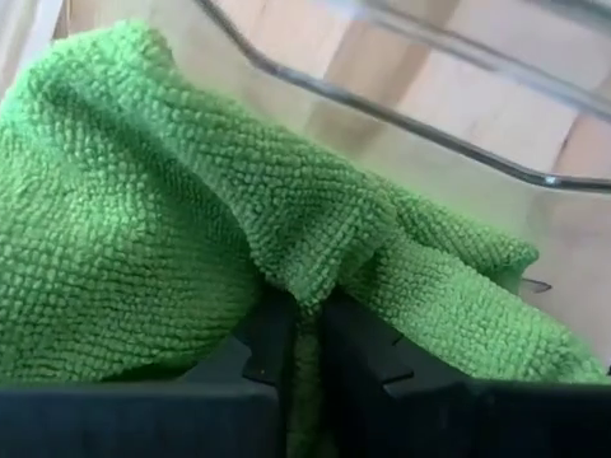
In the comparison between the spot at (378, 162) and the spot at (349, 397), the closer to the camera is the spot at (349, 397).
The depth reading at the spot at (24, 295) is 7 cm.
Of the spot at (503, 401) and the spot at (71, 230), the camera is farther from the spot at (71, 230).
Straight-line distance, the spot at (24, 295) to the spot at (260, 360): 4 cm.
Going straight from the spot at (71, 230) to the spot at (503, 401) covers 7 cm.
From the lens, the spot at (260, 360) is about 7 cm away.
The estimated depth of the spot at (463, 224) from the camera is 11 cm.
